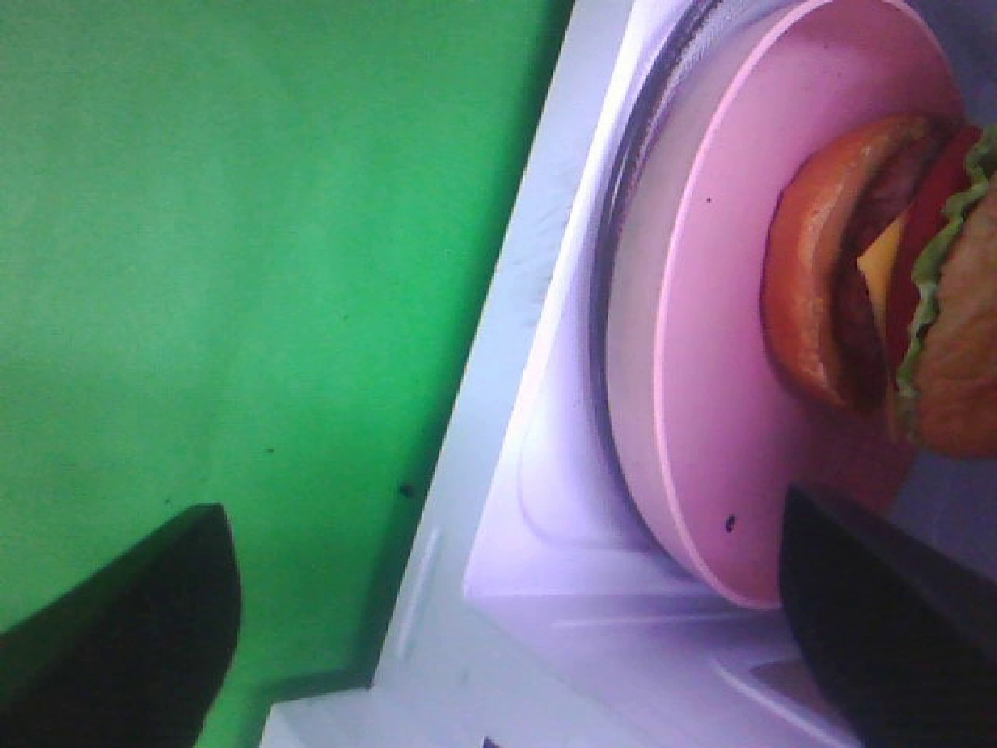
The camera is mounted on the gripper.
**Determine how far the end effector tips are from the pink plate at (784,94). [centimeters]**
23

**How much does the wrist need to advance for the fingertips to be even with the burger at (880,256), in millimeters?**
164

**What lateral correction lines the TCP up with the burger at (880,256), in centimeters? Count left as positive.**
-14

